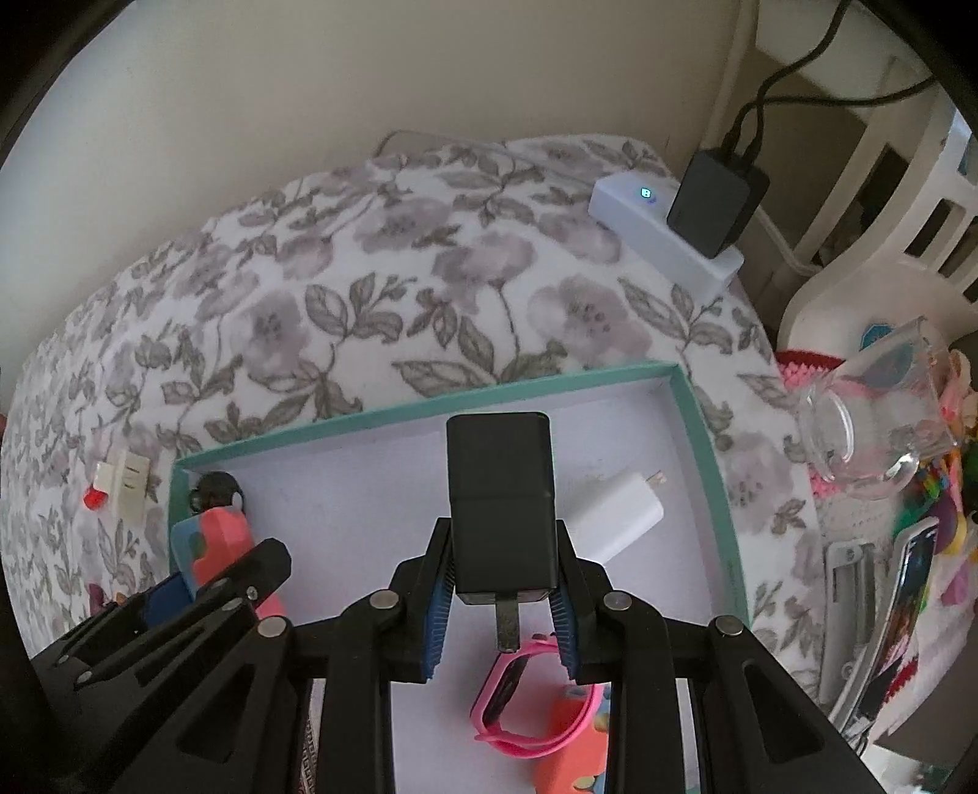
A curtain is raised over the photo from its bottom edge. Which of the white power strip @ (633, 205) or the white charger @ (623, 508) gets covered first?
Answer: the white charger
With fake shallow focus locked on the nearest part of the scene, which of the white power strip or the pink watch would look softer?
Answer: the white power strip
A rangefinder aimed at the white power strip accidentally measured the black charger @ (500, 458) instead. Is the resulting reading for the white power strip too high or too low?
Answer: too low
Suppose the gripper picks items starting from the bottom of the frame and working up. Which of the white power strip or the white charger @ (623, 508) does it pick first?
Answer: the white charger
